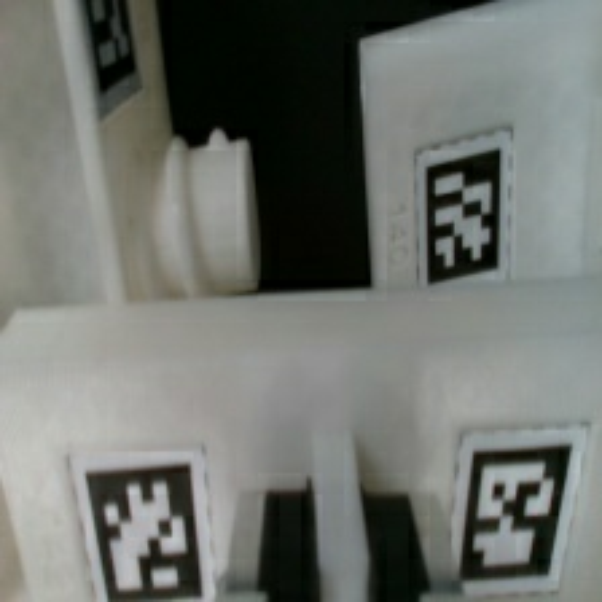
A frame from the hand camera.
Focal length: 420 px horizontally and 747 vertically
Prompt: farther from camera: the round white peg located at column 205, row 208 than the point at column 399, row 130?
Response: No

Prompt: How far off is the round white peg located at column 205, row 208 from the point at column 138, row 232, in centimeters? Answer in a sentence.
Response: As the crow flies, the point at column 138, row 232 to the round white peg located at column 205, row 208 is 1.4 cm.

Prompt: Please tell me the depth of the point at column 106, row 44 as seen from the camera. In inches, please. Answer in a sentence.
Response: In camera coordinates, the point at column 106, row 44 has a depth of 3.3 in.

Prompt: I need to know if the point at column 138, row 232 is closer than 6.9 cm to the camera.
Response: No

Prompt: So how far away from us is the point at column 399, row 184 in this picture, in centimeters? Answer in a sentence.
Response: Along the camera's viewing axis, the point at column 399, row 184 is 11.5 cm out.

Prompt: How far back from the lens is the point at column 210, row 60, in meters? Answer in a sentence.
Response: From the lens, the point at column 210, row 60 is about 0.118 m away.

